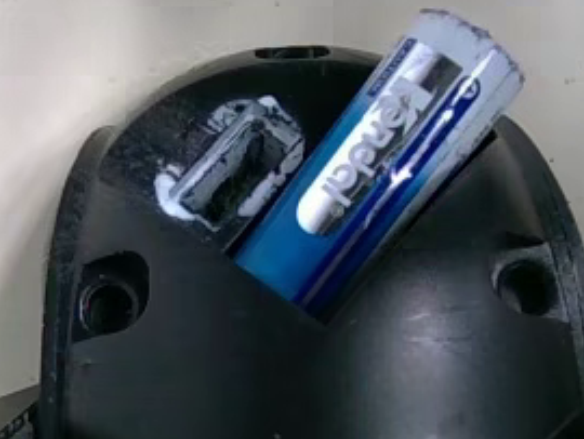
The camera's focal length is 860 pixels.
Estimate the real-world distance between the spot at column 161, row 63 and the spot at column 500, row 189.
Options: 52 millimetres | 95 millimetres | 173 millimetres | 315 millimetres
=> 52 millimetres
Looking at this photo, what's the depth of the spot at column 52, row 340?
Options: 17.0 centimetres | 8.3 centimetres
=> 8.3 centimetres
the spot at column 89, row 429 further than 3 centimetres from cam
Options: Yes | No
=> Yes
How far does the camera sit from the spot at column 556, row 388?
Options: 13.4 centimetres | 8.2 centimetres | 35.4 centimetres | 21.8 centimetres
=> 8.2 centimetres
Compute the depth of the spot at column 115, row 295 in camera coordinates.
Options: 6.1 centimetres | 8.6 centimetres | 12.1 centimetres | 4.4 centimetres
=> 8.6 centimetres
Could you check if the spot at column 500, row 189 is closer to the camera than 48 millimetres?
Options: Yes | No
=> No
